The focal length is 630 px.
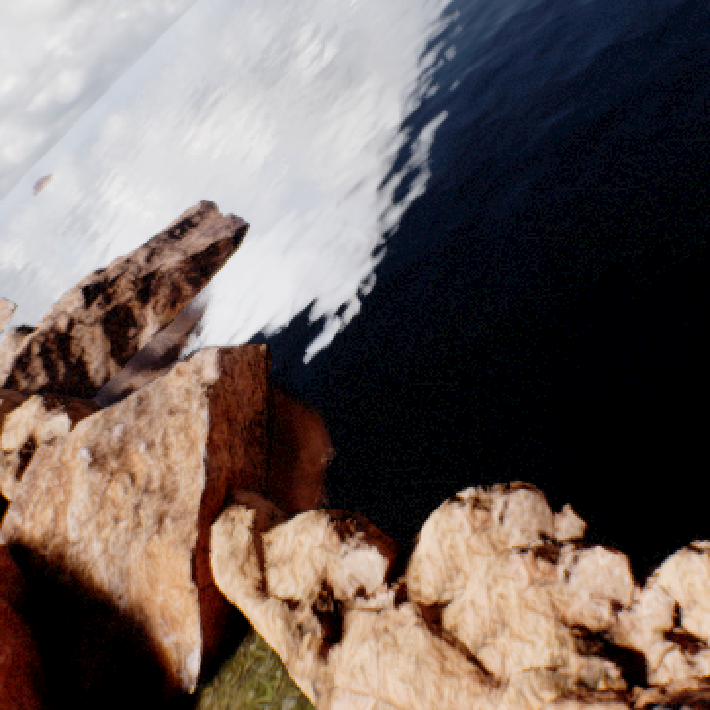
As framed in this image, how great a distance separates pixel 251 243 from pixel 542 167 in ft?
131

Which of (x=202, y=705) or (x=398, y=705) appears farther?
(x=202, y=705)

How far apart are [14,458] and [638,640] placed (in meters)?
59.4

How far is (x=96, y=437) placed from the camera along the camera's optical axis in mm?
50542

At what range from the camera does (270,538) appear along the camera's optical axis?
38.1 metres

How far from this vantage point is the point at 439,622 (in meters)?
29.7

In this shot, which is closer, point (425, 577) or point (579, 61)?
point (425, 577)

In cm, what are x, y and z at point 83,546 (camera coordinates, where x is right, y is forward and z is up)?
(-2125, 5000, -1452)

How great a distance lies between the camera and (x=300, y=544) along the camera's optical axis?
3617cm

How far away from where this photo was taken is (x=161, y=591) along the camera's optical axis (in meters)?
40.7

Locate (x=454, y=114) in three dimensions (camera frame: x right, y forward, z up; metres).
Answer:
(10.25, 62.82, 25.20)

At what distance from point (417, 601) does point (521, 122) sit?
41.2 meters

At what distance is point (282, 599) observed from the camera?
34.3 meters

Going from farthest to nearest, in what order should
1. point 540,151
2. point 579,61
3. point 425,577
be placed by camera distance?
point 579,61
point 540,151
point 425,577

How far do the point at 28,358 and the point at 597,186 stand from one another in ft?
225

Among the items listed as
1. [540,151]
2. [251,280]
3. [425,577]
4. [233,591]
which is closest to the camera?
[425,577]

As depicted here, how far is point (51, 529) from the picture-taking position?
53523 mm

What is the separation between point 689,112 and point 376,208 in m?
28.7

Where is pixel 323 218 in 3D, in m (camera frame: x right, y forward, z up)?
(-3.62, 67.97, 15.47)

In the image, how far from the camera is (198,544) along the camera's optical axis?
39586 millimetres

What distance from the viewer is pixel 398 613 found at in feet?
100

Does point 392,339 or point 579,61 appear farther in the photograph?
point 579,61

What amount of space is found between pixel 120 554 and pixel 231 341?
24.8 metres
